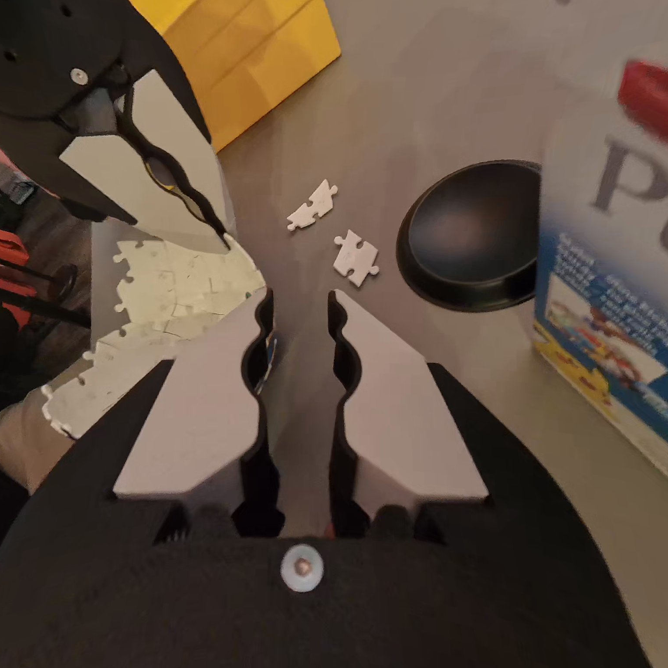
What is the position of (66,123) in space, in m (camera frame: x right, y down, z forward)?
(-0.121, -0.094, 0.144)

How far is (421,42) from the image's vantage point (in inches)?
10.33

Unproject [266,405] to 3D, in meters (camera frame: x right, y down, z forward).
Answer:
(-0.047, 0.047, 0.230)

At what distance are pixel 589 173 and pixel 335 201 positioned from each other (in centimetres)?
21.3

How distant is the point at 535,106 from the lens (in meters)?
0.210

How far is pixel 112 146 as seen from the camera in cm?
15.4

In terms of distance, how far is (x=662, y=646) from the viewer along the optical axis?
0.439 feet

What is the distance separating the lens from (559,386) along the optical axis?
0.168 m

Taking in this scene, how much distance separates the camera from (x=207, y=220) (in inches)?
8.01

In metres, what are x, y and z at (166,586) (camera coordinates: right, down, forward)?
(-0.023, 0.034, 0.046)

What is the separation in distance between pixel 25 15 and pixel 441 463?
0.699ft

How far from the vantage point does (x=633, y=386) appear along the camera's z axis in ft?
0.352

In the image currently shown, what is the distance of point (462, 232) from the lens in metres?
0.194

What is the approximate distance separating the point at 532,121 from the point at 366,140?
4.10 inches

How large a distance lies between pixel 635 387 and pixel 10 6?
25.1 centimetres

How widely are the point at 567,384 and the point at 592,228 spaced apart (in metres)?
0.119

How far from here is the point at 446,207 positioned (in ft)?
0.662

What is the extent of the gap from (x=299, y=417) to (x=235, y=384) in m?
0.139
